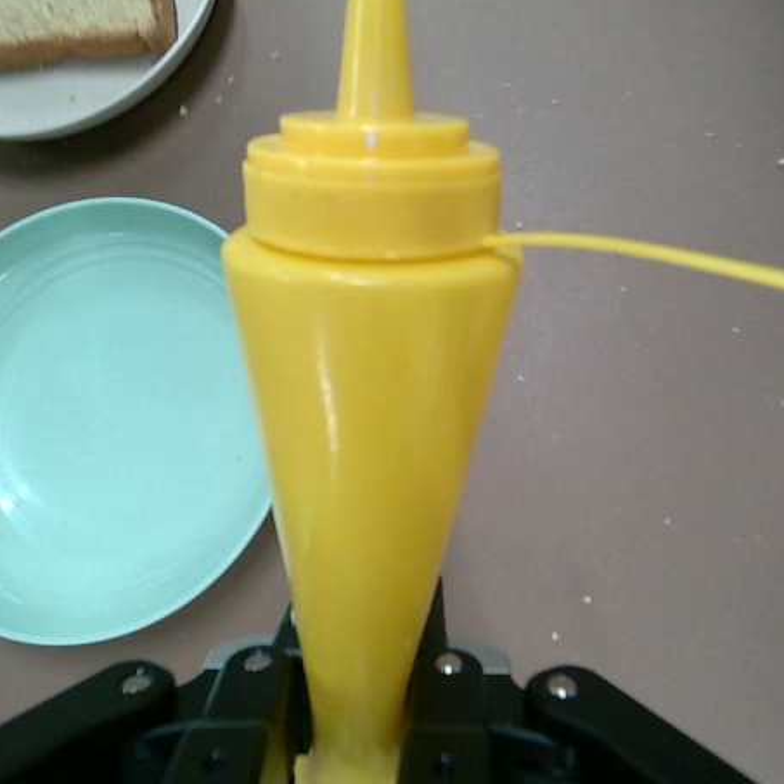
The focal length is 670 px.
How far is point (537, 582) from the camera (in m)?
0.280
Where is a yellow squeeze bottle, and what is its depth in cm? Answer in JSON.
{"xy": [372, 295], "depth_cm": 8.5}
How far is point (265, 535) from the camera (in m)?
0.298
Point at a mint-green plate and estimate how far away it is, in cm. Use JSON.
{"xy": [73, 476], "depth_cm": 30.9}
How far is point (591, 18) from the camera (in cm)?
33.8
